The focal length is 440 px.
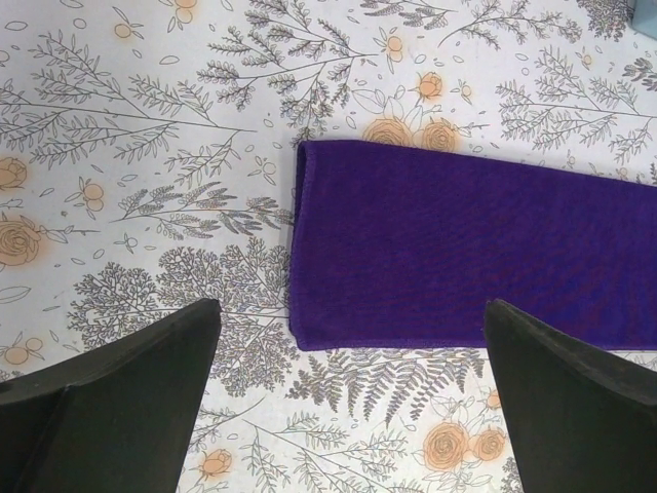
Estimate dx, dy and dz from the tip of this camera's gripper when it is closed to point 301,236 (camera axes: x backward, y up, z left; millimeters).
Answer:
(-147, 27, 25)

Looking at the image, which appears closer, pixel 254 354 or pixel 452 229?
pixel 254 354

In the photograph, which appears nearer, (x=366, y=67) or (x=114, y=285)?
(x=114, y=285)

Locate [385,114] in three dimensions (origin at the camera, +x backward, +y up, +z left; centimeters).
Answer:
(-31.1, 9.3, -4.1)

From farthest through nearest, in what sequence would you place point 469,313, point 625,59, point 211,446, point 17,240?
point 625,59
point 469,313
point 211,446
point 17,240

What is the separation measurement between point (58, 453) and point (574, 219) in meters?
0.373

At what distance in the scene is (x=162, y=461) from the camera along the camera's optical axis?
11.0cm

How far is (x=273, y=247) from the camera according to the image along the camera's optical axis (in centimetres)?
30.0

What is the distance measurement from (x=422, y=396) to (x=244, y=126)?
0.771ft

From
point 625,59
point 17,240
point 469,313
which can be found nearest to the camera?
point 17,240

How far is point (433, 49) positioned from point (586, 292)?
233mm

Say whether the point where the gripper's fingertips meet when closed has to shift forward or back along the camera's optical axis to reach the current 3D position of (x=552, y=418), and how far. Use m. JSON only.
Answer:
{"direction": "back", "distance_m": 0.053}

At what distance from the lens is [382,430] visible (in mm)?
329

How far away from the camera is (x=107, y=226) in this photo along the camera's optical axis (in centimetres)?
27.7

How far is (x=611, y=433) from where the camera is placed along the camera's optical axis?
73 millimetres

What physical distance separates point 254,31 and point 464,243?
0.206 m

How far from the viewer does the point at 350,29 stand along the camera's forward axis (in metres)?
0.301

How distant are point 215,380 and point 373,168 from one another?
0.584 feet

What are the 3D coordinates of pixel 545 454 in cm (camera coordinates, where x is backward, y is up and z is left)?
(-9.9, -4.9, -5.1)

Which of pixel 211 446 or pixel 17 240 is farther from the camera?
pixel 211 446

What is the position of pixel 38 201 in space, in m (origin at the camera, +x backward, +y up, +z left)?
(-0.268, 0.026, 0.169)

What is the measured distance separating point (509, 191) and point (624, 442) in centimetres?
28.9

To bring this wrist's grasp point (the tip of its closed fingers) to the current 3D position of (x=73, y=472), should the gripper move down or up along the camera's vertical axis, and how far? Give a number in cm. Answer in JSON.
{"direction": "down", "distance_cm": 1.7}

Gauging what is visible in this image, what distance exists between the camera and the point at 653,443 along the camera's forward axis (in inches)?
2.42

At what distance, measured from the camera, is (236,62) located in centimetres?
28.6

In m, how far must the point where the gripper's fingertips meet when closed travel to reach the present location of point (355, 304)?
0.163

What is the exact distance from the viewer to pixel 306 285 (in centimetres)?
30.1
